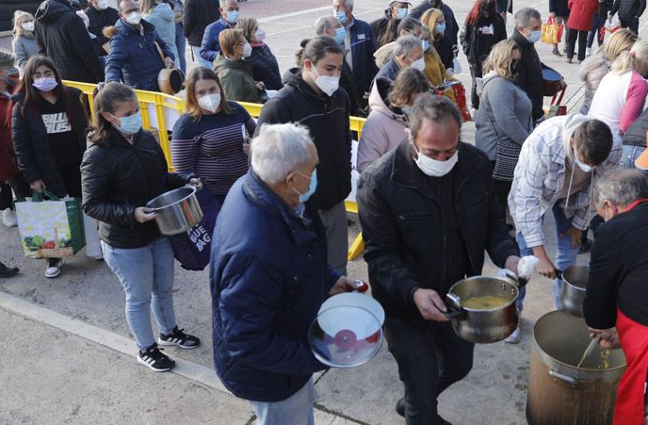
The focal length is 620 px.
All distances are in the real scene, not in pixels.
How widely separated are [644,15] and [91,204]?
71.3 ft

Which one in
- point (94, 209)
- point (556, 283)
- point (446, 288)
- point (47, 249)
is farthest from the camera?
point (47, 249)

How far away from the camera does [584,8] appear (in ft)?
42.0

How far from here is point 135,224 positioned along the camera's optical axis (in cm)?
410

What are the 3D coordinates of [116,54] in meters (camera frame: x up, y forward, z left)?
(1.87, 7.55, 2.46)

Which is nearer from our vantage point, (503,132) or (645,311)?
(645,311)

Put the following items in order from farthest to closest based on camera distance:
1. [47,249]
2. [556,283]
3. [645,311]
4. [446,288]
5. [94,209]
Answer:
1. [47,249]
2. [556,283]
3. [94,209]
4. [446,288]
5. [645,311]

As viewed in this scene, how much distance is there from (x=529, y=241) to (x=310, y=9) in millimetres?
20256

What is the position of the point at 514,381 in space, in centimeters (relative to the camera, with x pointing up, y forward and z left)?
(-118, 429, -134)

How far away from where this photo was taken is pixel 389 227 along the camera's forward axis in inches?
122

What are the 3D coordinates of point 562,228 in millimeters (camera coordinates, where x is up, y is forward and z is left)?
(-116, 4463, -1734)

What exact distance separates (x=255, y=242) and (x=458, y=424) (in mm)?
2178

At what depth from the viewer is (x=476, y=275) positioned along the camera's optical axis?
3.36m

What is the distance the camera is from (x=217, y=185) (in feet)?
16.1

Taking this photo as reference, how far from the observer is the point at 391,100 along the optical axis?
4.38m

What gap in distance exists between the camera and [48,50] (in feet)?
27.2

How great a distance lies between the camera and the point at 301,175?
107 inches

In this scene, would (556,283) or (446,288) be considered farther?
(556,283)

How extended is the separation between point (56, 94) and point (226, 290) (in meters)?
3.68

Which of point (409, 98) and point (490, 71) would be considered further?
point (490, 71)

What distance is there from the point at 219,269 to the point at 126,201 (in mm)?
1774

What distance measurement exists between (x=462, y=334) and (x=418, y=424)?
60 centimetres

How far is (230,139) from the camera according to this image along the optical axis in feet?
15.9
